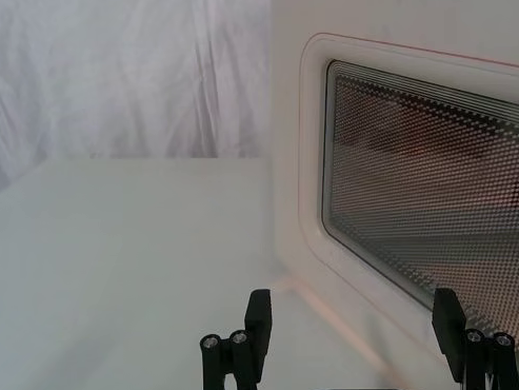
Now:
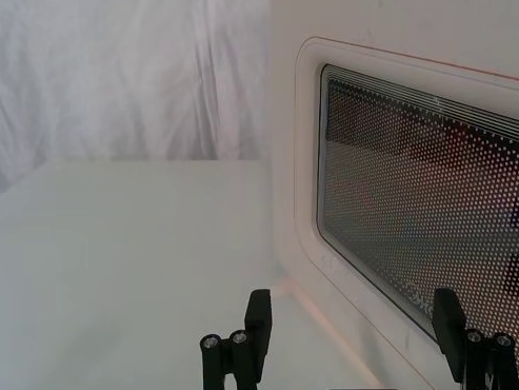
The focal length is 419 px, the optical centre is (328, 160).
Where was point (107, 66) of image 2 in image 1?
[108, 64]
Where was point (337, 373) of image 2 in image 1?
[338, 370]
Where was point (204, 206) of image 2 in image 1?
[205, 203]
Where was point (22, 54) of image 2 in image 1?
[22, 51]
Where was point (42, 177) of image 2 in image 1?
[43, 175]
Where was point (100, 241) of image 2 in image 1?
[101, 239]
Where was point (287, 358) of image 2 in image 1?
[289, 356]
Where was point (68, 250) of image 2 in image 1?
[69, 247]
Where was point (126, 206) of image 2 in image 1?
[127, 203]
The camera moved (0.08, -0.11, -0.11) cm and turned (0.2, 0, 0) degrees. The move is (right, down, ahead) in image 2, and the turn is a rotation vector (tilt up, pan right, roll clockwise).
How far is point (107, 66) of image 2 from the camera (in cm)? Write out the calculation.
In image 1: (108, 64)
Lens distortion: small
Without the rotation = (108, 64) rotated by (-0.2, 0, 0) degrees = (108, 66)
Shift in x = 108 - 107 = 1 px, too small to triangulate
Depth by eye ≈ 62.8 cm
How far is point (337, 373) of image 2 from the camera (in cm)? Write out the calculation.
In image 1: (338, 370)
Lens distortion: small
Without the rotation = (338, 370) rotated by (-0.2, 0, 0) degrees = (338, 372)
Shift in x = 338 - 337 = 1 px, too small to triangulate
Depth by eye ≈ 28.4 cm
